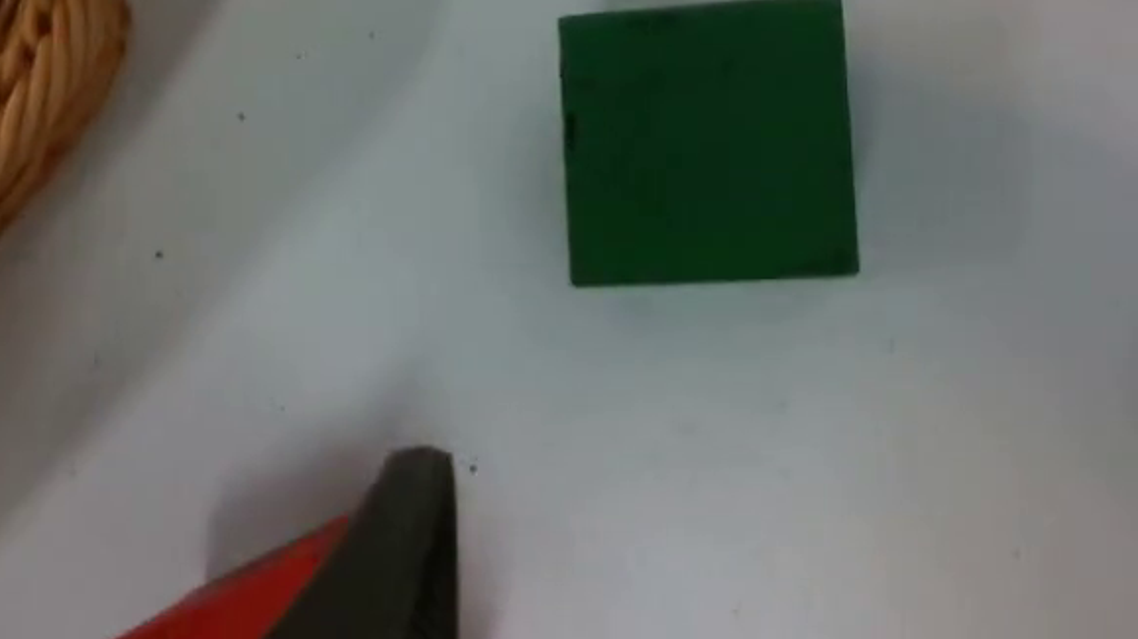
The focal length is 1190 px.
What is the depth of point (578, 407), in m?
0.261
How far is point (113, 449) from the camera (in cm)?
28.1
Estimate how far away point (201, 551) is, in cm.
27.6
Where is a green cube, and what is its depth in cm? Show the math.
Pixel: (708, 111)
Edges: (565, 151), (849, 133)
Apparent span = √((849 − 565)² + (151 − 133)²) = 285 px
Actual span ≈ 4.9 cm
Depth = focal length × actual span / apparent span = 1190 × 4.9 / 285 = 20.5 cm
